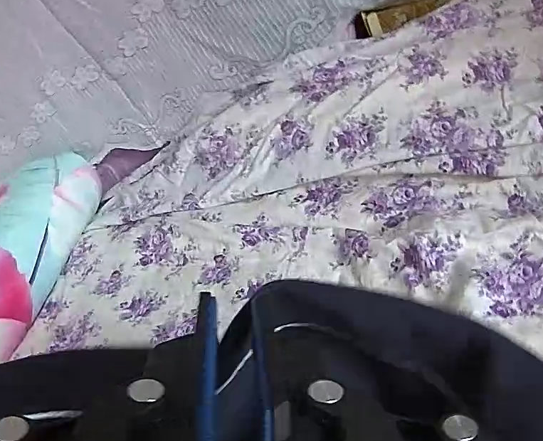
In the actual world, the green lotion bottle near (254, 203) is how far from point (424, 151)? Green lotion bottle not visible
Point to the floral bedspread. (478, 168)
